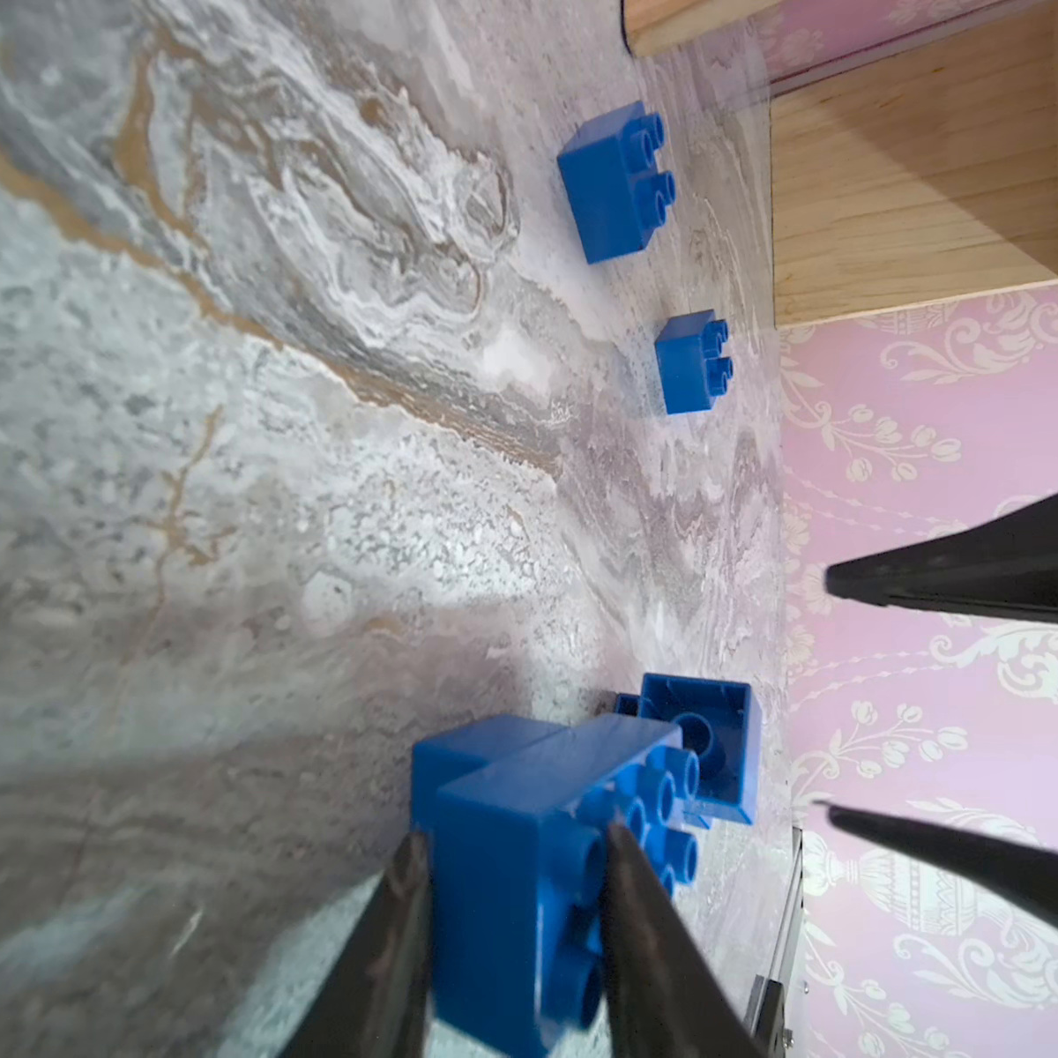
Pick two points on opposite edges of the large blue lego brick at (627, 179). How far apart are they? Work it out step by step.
Actual size ≈ 3.1 cm
Endpoints: (568, 196), (660, 170)
Size in pixels = √((660 − 568)² + (196 − 170)²) = 96 px
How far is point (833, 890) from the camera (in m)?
0.632
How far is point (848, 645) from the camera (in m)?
0.623
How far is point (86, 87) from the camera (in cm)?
7.0
